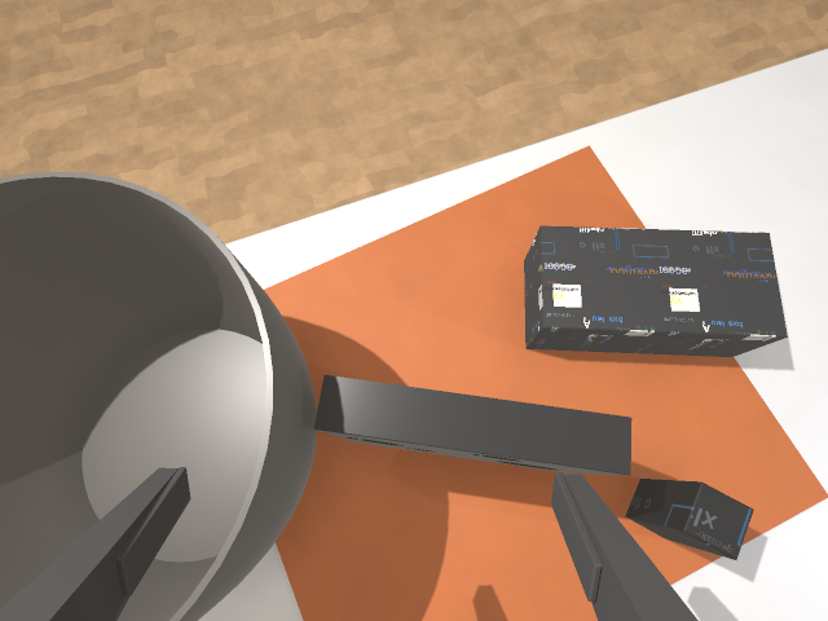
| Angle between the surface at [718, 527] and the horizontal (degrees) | 0 |
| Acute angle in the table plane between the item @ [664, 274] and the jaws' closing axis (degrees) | 2 |
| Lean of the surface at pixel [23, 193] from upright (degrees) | 0 |
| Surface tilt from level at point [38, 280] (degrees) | 85 |
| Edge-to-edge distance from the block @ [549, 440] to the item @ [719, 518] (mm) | 52 |
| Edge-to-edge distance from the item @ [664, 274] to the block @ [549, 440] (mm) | 61 |
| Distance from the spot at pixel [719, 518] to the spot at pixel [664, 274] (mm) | 155 |
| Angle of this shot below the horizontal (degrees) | 73 |
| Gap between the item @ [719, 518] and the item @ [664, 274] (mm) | 94 |
